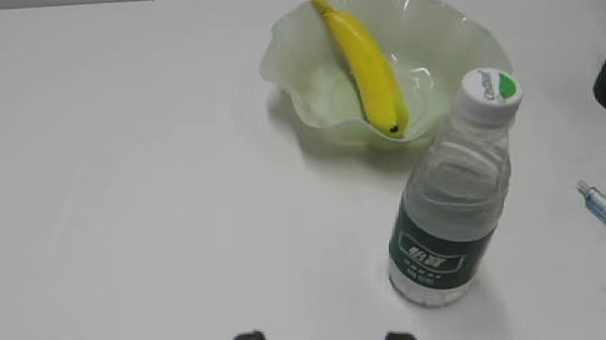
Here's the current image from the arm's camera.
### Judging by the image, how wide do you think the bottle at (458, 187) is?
About 5.3 centimeters, judging by the image.

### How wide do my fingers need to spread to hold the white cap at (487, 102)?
Probably around 3.0 centimeters.

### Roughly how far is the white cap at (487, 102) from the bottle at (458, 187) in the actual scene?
About 5.3 centimeters apart.

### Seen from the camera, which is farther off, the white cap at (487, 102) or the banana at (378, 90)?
The more distant is the banana.

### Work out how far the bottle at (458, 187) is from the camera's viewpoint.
It's about 33.0 centimeters away.

